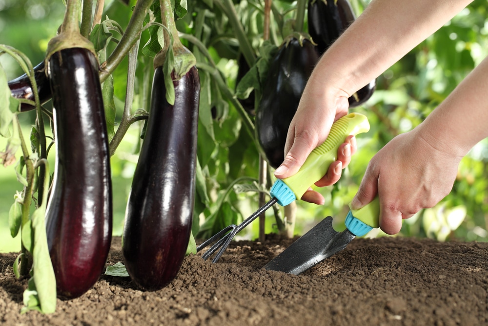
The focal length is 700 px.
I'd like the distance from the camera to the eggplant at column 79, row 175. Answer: I'd say 62.6cm.
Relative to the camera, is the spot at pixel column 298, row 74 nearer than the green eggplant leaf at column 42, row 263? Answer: no
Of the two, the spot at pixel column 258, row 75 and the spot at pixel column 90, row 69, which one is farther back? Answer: The spot at pixel column 258, row 75, by depth.
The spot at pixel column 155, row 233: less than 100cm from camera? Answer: yes
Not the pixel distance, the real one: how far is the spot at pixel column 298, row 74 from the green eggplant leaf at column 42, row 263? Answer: Close to 39.8cm.
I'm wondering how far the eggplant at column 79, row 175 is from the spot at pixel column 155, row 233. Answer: I get 8.8cm.
